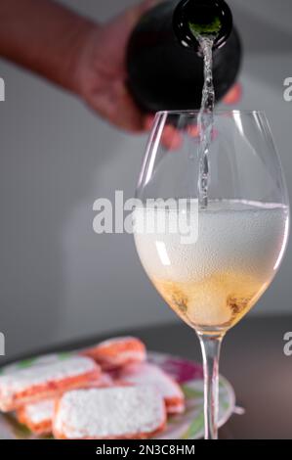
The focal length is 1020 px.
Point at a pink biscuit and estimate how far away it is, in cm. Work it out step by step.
Pixel: (47, 409)
Edges: (21, 423), (109, 377)
Span in pixels = √((109 - 21)² + (423 - 377)²) = 99 px
Actual span ≈ 6.4 cm
Depth = focal length · actual span / span in pixels = 1020 · 6.4 / 99 = 65.9 cm
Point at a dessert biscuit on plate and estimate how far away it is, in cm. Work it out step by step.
Pixel: (109, 414)
Edges: (54, 417), (164, 410)
Span in pixels = √((164 - 54)² + (417 - 410)²) = 110 px
Actual span ≈ 6.9 cm
Depth = focal length · actual span / span in pixels = 1020 · 6.9 / 110 = 64.0 cm
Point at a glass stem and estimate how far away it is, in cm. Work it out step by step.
Pixel: (211, 382)
Edges: (209, 335), (211, 438)
Span in pixels = √((211 - 209)² + (438 - 335)²) = 103 px
Actual span ≈ 5.6 cm
Depth = focal length · actual span / span in pixels = 1020 · 5.6 / 103 = 55.5 cm
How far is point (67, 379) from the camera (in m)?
0.709
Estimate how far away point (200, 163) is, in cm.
54.9
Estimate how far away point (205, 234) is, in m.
0.524
